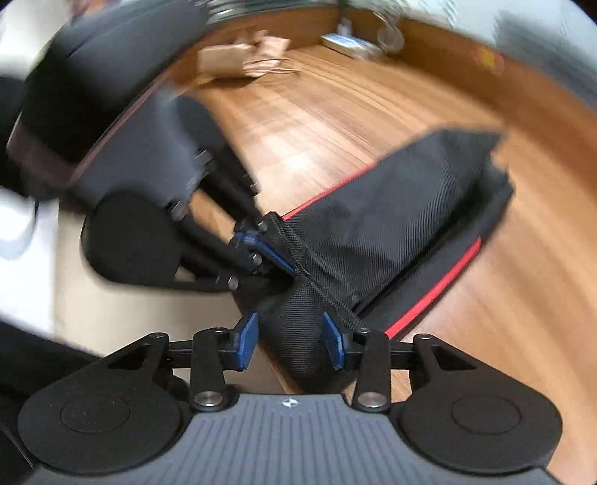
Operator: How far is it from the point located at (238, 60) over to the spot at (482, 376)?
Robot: Straight line: 0.651 meters.
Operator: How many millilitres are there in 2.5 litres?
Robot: There are 2500 millilitres in 2.5 litres.
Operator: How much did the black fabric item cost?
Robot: can't tell from the photo
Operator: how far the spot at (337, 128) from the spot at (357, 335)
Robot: Approximately 0.363 meters.
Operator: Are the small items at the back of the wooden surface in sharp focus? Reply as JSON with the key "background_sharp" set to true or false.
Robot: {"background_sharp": false}
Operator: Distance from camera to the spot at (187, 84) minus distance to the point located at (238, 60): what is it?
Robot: Roughly 0.100 meters.
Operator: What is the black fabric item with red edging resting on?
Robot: the wooden surface
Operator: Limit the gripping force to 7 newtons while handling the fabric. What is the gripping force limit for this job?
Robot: The gripping force limit is 7 newtons.
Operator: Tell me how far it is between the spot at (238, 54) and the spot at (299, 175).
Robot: About 0.390 meters, straight-line.
